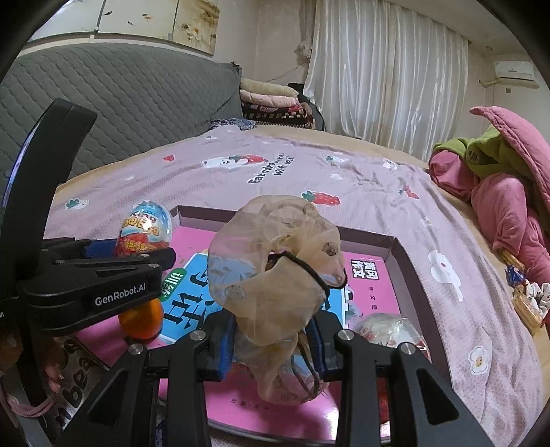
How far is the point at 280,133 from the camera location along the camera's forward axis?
3.548 ft

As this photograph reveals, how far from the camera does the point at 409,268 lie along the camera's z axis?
192 millimetres

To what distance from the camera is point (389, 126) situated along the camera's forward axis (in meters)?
2.029

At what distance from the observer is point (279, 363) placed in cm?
9.1

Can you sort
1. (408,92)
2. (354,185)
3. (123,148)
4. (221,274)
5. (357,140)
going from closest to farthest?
(221,274) → (354,185) → (123,148) → (357,140) → (408,92)

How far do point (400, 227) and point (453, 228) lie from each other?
0.163 m

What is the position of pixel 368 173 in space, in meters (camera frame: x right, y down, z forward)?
(0.278, -0.194, 0.548)

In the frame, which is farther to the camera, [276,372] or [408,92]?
[408,92]

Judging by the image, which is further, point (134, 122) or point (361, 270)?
point (134, 122)

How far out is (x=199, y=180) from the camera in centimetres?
41.4

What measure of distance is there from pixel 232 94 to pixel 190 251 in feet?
5.283

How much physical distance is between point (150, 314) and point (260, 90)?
1905mm

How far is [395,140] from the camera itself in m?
2.103

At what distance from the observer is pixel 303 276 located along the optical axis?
85 millimetres

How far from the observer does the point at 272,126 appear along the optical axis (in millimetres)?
1511

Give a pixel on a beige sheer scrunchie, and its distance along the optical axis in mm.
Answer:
(275,275), 86 mm

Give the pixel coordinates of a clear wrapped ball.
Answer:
(388, 330)

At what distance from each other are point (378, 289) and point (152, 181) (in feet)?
1.525

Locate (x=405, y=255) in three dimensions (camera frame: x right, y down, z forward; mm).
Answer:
(150, 17, 207)
